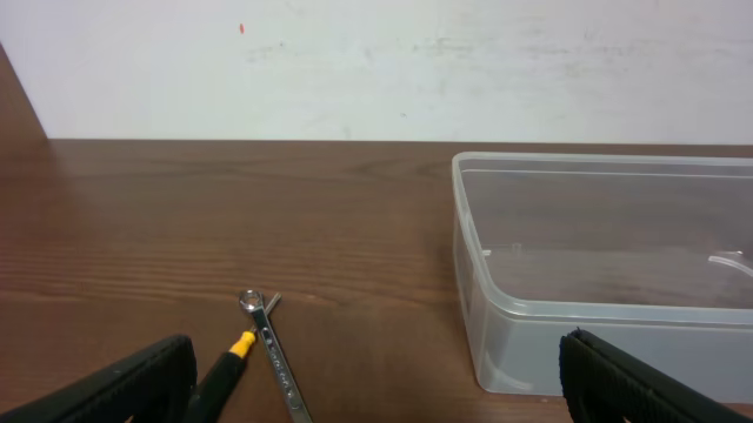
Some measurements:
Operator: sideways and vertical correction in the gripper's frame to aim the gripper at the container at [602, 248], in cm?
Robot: right: 22.4 centimetres, down: 12.8 centimetres
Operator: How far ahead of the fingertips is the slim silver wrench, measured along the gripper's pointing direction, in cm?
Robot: 19.7 centimetres
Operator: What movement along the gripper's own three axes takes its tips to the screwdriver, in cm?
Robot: left: 11.0 centimetres, down: 14.4 centimetres, forward: 10.0 centimetres
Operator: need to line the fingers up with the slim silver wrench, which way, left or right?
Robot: left
